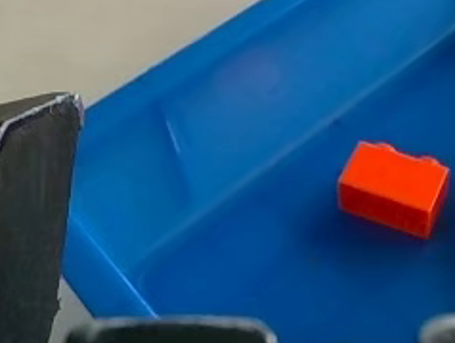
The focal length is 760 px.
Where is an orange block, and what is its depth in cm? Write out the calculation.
Pixel: (396, 190)
Edge pixels: (344, 169), (440, 202)
Size in pixels = √((440 - 344)² + (202 - 169)²) = 102 px
Actual size ≈ 3.0 cm
Depth = focal length · actual size / size in pixels = 760 · 3.0 / 102 = 22.4 cm
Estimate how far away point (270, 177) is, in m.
0.253
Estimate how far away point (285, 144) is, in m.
0.257
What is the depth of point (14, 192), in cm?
7.5
